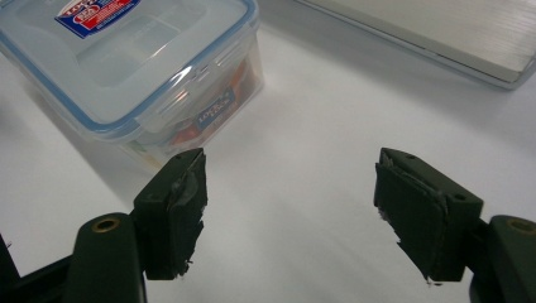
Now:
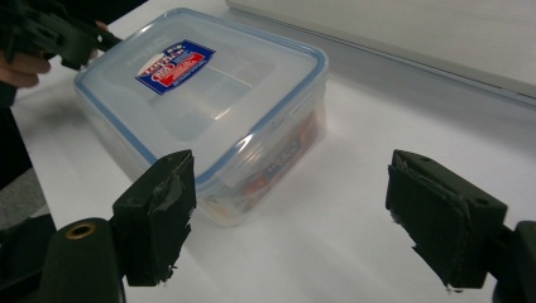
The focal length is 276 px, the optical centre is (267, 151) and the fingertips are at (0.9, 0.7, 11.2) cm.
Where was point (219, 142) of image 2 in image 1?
[141, 88]
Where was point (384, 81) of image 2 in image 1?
[324, 38]
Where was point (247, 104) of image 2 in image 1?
[174, 49]
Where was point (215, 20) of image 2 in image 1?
out of view
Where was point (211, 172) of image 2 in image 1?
[130, 116]
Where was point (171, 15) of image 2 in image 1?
out of view
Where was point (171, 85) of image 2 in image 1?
[94, 28]
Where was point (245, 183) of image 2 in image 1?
[174, 132]
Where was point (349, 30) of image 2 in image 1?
out of view
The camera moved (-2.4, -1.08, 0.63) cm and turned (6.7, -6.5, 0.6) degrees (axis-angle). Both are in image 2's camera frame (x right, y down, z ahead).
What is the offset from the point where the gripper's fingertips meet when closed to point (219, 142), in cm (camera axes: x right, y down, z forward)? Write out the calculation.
Match in image 1: (141, 88)
Lens distortion: small
With the camera's turn undone = (141, 88) rotated by (-6.7, 6.5, -0.6) degrees = (179, 124)
Disparity in x = 179 - 219 = -40 px
Pixels from centre = 179 - 267 = -88 px
Depth = (focal length * move right - pixels from centre * move ahead) / disparity = (276 * (-2.4) - (-88) * 0.63) / (-40) = (-662.4 - (-55.44)) / (-40) = -606.96 / (-40) = 15.2 cm
Right of the camera = (x - centre x) * depth / focal length = (219 - 267) * 15.2 / 276 = -2.6 cm
Down from the camera = (y - centre y) * depth / focal length = (142 - 151) * 15.2 / 276 = -0.5 cm
From the fingertips = (right, down, depth) - fingertips = (-2.6, -0.5, 15.2) - (0.9, 0.7, 11.2) = (-3.5, -1.2, 4.0) cm
Between the fingers? no
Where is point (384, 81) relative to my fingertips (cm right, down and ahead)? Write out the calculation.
Match in image 1: (324, 38)
Lens distortion: small
With the camera's turn undone = (324, 38) rotated by (-6.7, 6.5, -0.6) degrees = (354, 71)
Disparity in x = 354 - 384 = -30 px
Pixels from centre = 354 - 267 = 87 px
Depth = (focal length * move right - pixels from centre * move ahead) / disparity = (276 * (-2.4) - 87 * 0.63) / (-30) = (-662.4 - 54.81) / (-30) = -717.21 / (-30) = 23.9 cm
Right of the camera = (x - centre x) * depth / focal length = (384 - 267) * 23.9 / 276 = 10.1 cm
Down from the camera = (y - centre y) * depth / focal length = (81 - 151) * 23.9 / 276 = -6.1 cm
From the fingertips = (right, down, depth) - fingertips = (10.1, -6.1, 23.9) - (0.9, 0.7, 11.2) = (9.2, -6.8, 12.7) cm
Between the fingers? no
